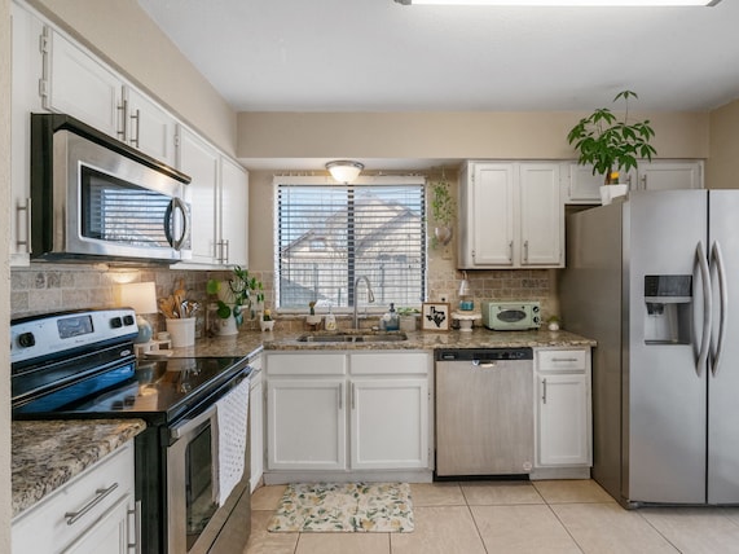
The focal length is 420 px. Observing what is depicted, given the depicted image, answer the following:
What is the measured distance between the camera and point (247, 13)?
1920 millimetres

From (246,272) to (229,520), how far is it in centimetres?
182

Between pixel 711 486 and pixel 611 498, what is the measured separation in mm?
521

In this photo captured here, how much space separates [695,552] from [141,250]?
9.40 ft

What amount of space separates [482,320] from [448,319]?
32cm

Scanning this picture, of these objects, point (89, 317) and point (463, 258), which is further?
point (463, 258)

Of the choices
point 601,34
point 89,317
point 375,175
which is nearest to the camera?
point 89,317

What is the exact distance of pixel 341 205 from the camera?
11.3 feet

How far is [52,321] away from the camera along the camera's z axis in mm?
1485

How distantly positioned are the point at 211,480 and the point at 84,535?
1.97 ft

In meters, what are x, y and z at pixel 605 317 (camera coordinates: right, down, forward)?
(1.46, 0.25, 2.55)

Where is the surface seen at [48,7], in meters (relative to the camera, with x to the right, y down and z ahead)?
(-0.98, -0.83, 1.33)

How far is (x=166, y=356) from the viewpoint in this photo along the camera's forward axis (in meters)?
2.24

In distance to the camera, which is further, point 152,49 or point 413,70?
point 413,70

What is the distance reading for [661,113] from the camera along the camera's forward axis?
2.98 meters

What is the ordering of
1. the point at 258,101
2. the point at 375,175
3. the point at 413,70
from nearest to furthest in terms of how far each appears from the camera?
the point at 413,70 < the point at 258,101 < the point at 375,175

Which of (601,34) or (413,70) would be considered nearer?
(601,34)

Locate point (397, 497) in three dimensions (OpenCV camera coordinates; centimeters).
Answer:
(18, 134, 254)

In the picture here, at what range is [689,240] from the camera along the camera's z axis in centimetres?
225

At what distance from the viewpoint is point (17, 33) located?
1.24 metres

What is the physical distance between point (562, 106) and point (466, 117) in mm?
662

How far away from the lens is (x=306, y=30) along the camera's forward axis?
204cm

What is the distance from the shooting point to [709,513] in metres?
2.30
